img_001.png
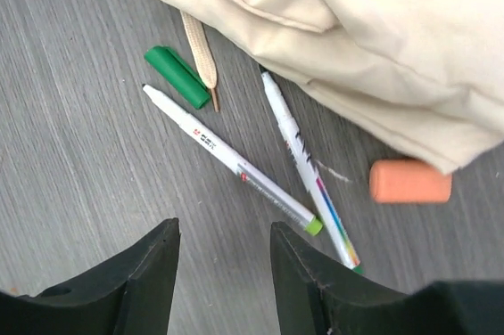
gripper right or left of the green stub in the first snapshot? Right.
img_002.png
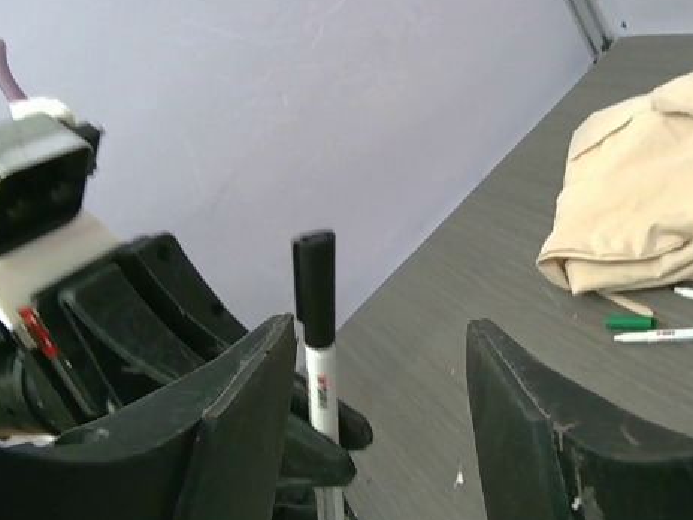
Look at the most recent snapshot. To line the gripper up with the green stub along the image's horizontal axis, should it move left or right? Right.
